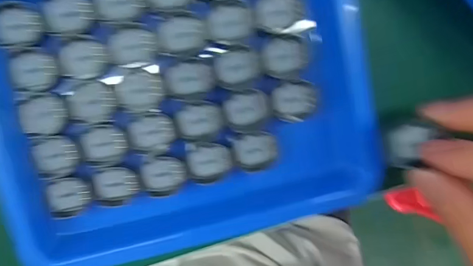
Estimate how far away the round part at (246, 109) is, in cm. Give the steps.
Edges: (223, 111), (270, 111)
Physical size: about 2.9 cm
Apparent size = 270 - 223 = 47 px
Focal length: about 360 px
Distance from the camera = focal length * physical size / apparent size = 360 * 2.9 / 47 = 22.2 cm
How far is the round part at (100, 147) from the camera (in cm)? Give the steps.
Edges: (80, 144), (128, 144)
Physical size: about 2.9 cm
Apparent size = 128 - 80 = 48 px
Distance from the camera = focal length * physical size / apparent size = 360 * 2.9 / 48 = 21.8 cm
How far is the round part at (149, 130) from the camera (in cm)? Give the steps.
Edges: (127, 132), (175, 132)
Physical size: about 2.9 cm
Apparent size = 175 - 127 = 48 px
Distance from the camera = focal length * physical size / apparent size = 360 * 2.9 / 48 = 21.8 cm
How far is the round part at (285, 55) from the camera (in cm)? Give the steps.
Edges: (261, 57), (309, 57)
Physical size: about 2.9 cm
Apparent size = 309 - 261 = 48 px
Distance from the camera = focal length * physical size / apparent size = 360 * 2.9 / 48 = 21.8 cm
